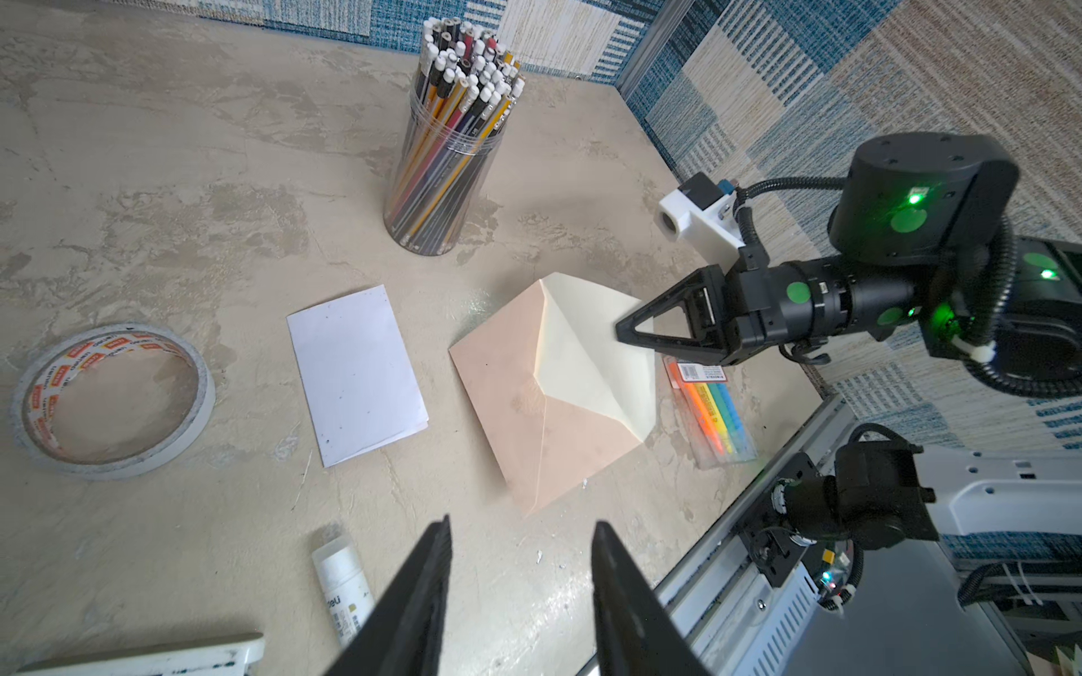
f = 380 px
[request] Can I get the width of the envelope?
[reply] The width of the envelope is 0.156 m.
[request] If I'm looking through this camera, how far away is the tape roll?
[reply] From the viewpoint of this photo, the tape roll is 0.250 m away.
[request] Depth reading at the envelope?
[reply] Seen from the camera, the envelope lies at a depth of 0.309 m.
